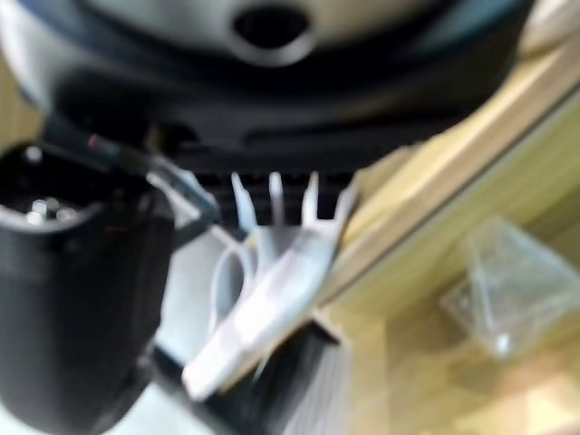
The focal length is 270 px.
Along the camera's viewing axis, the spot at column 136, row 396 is 10.5 cm out.
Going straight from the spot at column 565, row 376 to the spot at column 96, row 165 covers 29.6 cm.
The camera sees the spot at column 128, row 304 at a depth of 8.0 cm.
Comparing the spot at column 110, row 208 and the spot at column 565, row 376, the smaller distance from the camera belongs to the spot at column 110, row 208.
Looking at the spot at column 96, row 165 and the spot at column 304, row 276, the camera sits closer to the spot at column 96, row 165.
